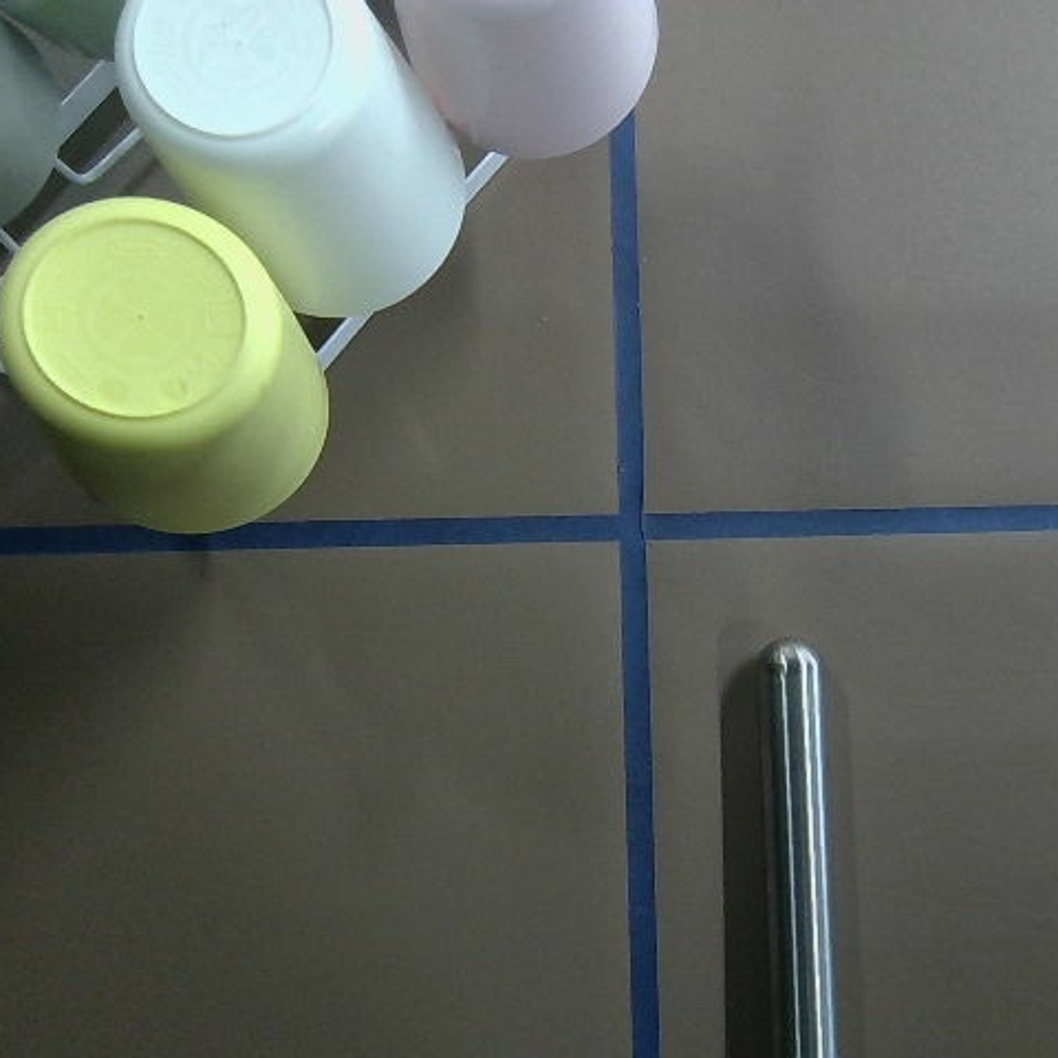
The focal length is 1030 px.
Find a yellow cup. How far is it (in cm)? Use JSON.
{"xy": [155, 351], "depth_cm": 22.0}
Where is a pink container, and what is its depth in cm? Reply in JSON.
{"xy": [534, 78], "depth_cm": 27.1}
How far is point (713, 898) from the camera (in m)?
0.37
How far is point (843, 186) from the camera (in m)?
0.39
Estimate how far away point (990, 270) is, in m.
0.39
